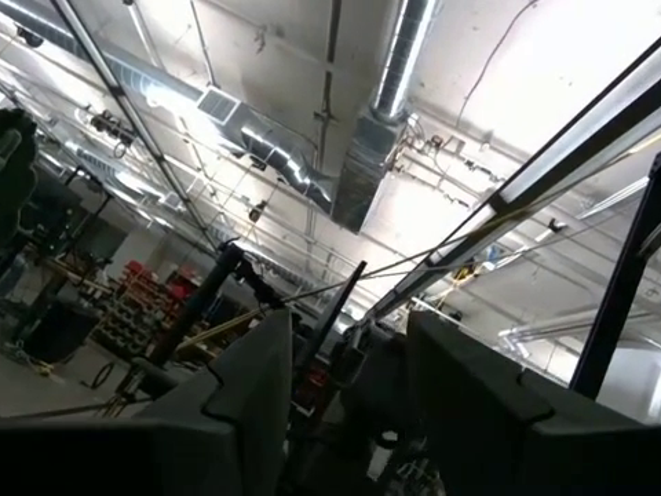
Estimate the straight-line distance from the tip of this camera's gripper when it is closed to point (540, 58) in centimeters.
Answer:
235.8

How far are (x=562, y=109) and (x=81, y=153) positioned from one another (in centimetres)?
467.9

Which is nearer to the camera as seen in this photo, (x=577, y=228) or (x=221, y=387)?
(x=221, y=387)

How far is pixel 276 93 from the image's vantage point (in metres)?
3.177

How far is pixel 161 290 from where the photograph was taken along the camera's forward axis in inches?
183.82

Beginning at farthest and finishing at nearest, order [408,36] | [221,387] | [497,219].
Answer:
[497,219]
[408,36]
[221,387]

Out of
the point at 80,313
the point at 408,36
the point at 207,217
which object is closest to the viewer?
the point at 408,36

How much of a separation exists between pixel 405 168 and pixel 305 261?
2.274 meters

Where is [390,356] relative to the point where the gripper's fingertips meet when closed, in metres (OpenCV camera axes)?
(0.041, 0.064, 0.237)

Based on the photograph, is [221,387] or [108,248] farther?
[108,248]

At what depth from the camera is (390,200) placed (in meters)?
3.613

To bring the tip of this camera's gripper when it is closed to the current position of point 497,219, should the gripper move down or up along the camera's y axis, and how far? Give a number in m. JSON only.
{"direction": "up", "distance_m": 0.163}

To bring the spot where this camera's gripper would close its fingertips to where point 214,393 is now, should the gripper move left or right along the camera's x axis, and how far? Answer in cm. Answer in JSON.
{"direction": "left", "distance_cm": 2.2}

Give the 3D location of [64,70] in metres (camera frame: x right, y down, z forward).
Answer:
(-2.633, -1.748, 4.264)

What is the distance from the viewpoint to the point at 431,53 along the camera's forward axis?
2330mm

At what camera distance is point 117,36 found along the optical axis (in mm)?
3453

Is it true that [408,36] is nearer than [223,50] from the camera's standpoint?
Yes

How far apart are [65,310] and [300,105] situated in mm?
2394

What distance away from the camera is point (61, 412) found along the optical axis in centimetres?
274.8

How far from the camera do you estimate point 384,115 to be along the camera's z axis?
2459 millimetres

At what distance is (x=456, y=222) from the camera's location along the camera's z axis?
11.194 feet

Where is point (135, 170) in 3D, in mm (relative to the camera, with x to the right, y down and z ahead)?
(-2178, -868, 4873)

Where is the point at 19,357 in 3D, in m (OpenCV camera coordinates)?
(-2.352, 0.829, 3.232)

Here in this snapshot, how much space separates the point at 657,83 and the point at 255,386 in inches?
65.21

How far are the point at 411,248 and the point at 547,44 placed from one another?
7.488ft

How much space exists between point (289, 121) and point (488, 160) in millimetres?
1483

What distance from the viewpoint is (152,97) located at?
3.531m
